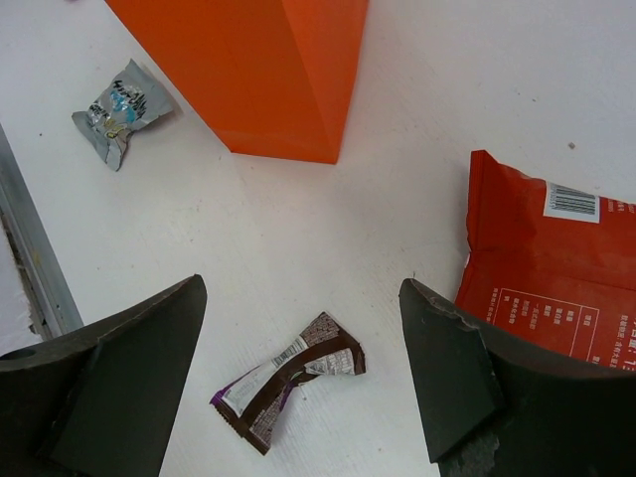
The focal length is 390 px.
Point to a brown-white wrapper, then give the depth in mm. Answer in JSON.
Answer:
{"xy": [293, 382], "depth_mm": 320}

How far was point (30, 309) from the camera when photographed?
0.390 meters

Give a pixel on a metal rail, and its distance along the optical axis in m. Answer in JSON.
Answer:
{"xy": [35, 273], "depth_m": 0.408}

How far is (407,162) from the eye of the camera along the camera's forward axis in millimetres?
370

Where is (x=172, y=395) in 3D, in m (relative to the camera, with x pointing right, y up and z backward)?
(-0.044, -0.046, -0.117)

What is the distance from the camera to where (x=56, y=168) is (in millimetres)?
429

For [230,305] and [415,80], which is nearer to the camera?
[230,305]

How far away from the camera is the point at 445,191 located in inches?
14.09

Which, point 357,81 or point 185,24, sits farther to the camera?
point 357,81

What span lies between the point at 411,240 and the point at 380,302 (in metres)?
0.063

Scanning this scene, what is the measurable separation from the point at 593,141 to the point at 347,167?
224 mm

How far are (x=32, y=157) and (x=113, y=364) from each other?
469mm

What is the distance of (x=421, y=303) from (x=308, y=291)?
0.786ft

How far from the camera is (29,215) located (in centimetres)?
42.5

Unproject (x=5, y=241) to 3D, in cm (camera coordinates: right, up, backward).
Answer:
(-33.6, 0.3, -41.3)

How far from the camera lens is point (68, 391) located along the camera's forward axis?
69mm

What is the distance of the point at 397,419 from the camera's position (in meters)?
0.318

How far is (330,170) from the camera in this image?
380 mm

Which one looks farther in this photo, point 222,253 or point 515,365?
point 222,253

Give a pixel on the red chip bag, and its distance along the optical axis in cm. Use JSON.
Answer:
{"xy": [552, 269], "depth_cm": 24.9}
